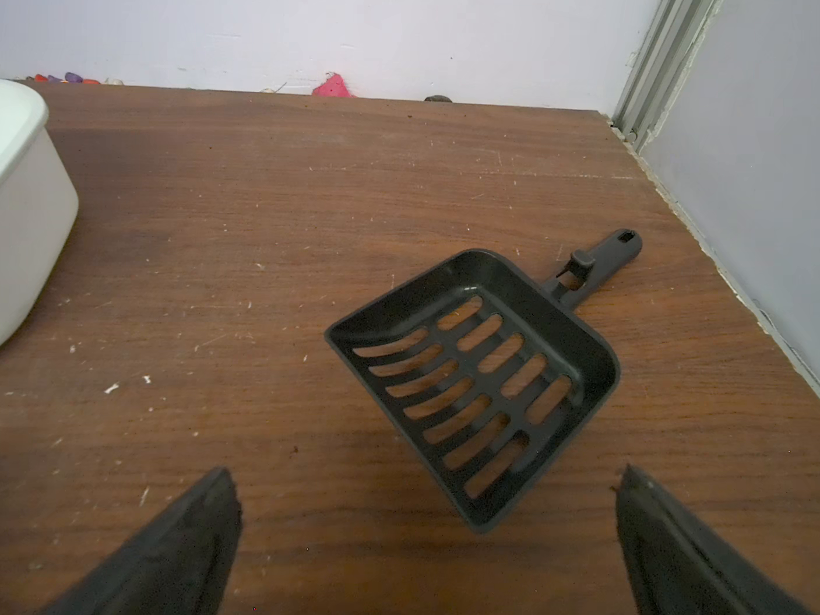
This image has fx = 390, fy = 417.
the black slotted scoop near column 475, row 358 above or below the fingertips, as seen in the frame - above
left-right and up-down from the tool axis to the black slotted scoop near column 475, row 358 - 2.7 centimeters right, 4.3 centimeters down
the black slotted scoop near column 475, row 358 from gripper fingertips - 11.5 centimeters
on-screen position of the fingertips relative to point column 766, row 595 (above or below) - above
